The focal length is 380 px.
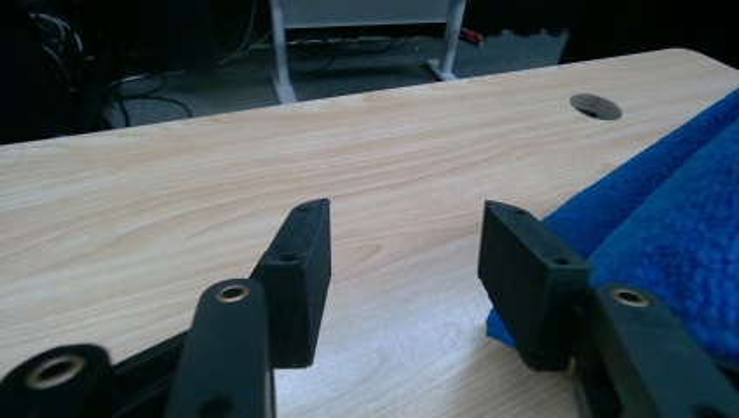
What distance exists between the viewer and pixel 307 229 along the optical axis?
0.292 ft

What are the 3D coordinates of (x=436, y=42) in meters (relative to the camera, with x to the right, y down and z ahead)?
(0.362, -0.910, 2.055)

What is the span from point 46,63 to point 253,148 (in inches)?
44.10

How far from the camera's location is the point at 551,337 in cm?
7.7

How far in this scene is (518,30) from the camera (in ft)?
7.575

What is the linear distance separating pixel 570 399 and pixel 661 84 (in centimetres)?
40.9

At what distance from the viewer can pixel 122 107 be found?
1.398 metres

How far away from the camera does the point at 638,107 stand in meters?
0.382

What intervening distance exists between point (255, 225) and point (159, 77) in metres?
1.674

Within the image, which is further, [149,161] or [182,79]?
[182,79]

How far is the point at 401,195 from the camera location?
0.267 m

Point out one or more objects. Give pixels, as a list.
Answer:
- towel (663, 216)

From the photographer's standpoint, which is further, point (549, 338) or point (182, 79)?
point (182, 79)

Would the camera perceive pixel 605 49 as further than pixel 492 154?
Yes

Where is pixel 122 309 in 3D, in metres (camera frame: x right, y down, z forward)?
(-0.127, 0.051, 0.193)

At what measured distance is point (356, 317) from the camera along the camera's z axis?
0.199 meters

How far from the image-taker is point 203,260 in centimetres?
21.8

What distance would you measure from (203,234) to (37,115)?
123.4 cm
